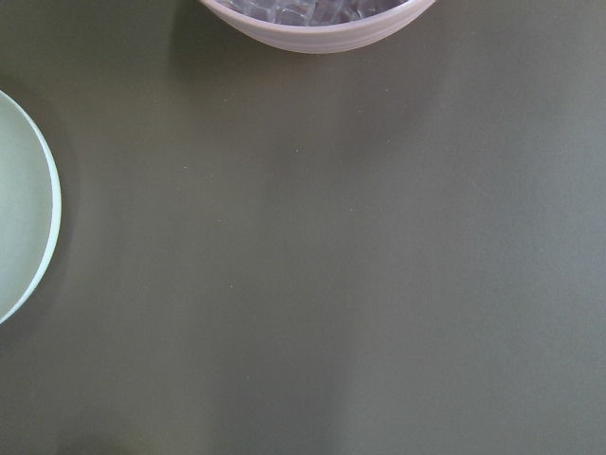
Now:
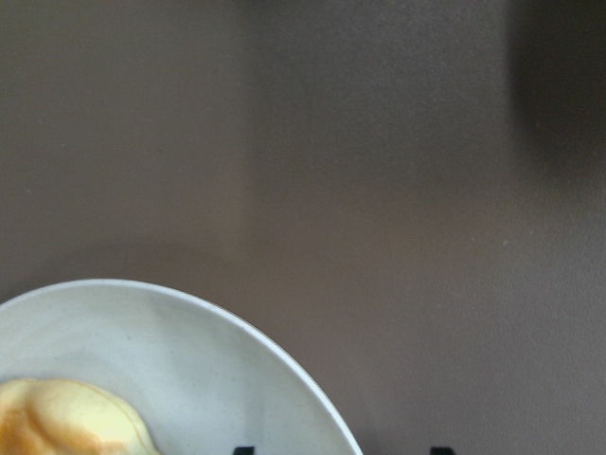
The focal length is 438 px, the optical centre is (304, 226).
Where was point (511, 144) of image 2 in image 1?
[165, 52]
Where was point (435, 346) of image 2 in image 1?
[112, 139]
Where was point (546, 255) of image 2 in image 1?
[168, 105]
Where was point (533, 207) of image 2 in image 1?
[168, 82]
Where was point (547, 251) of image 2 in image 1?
[169, 103]
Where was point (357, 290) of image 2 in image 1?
[84, 108]
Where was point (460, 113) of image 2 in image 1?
[148, 34]
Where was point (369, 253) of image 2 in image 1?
[94, 91]
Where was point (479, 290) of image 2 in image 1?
[137, 116]
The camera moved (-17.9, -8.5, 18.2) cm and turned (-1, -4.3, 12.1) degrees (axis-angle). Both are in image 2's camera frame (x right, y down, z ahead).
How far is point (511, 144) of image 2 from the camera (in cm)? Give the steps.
Match in image 1: (165, 52)
Lens distortion: small
Without the rotation = (165, 52) rotated by (1, 4.3, -12.1) degrees = (166, 76)
Parallax in x = 166 - 511 = -345 px
Pixels from centre = 166 - 304 = -138 px
Depth = (focal length × move right - pixels from centre × move ahead) / parallax = (438 × (-17.9) - (-138) × 18.2) / (-345) = (-7840.2 - (-2511.6)) / (-345) = -5328.6 / (-345) = 15.4 cm
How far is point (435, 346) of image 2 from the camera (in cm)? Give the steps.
Match in image 1: (112, 139)
Lens distortion: small
Without the rotation = (112, 139) rotated by (1, 4.3, -12.1) degrees = (135, 172)
Parallax in x = 135 - 435 = -300 px
Pixels from centre = 135 - 304 = -169 px
Depth = (focal length × move right - pixels from centre × move ahead) / parallax = (438 × (-17.9) - (-169) × 18.2) / (-300) = (-7840.2 - (-3075.8)) / (-300) = -4764.4 / (-300) = 15.9 cm
